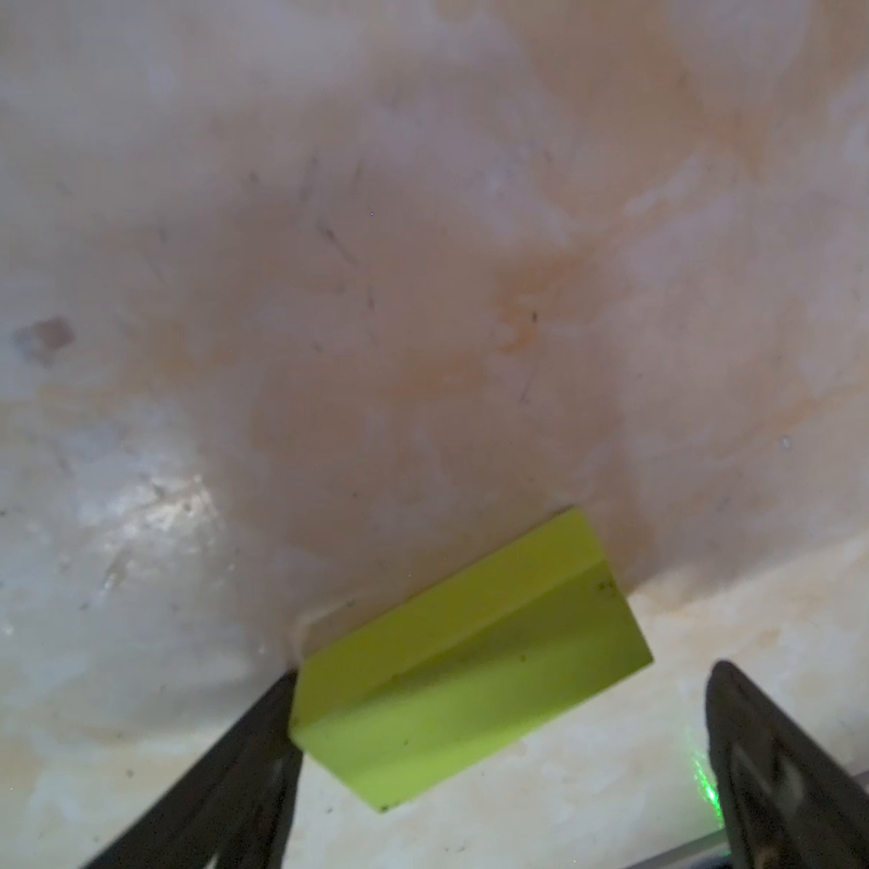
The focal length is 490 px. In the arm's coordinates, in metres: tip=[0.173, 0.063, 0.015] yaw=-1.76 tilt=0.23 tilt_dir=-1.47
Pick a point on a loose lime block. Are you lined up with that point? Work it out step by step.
Loose lime block: at (469, 678)
Spot straight below the gripper: (499, 707)
Gap right in the image ≈ -0.006 m
Gap up in the image ≈ 0.011 m
Image right, in the arm's axes = (cos(yaw), sin(yaw)) = (cos(-1.76), sin(-1.76)) = (-0.188, -0.982)
Image up, in the arm's axes = (-sin(yaw), cos(yaw)) = (0.982, -0.188)
Move = gap right × image right + gap up × image up = -0.006 × (-0.188, -0.982) + 0.011 × (0.982, -0.188) = (0.012, 0.004) m
New position = tip + move = (0.173, 0.063) + (0.012, 0.004) = (0.185, 0.067) m
Length of the move = √(0.012² + 0.004²) = 0.013 m
Lined up (within 0.02 m)? 0.013 < 0.02, so yes
